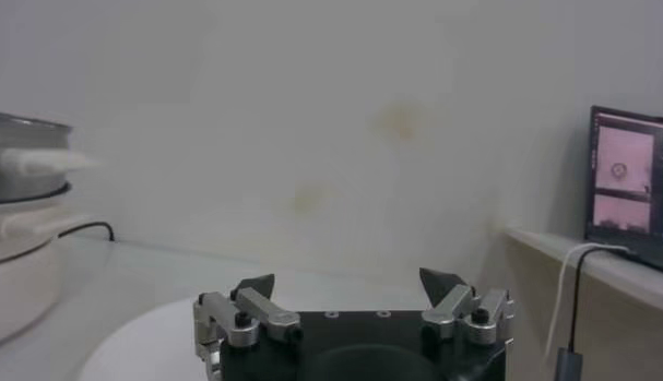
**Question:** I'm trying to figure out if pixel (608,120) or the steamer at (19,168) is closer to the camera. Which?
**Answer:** the steamer at (19,168)

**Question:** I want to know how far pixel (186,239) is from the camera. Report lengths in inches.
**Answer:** 27.9 in

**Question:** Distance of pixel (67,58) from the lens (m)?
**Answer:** 0.691 m

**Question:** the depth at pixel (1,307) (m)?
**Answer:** 0.347 m

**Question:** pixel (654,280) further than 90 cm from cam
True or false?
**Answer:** false

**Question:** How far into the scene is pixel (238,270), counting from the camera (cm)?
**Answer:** 65.3 cm

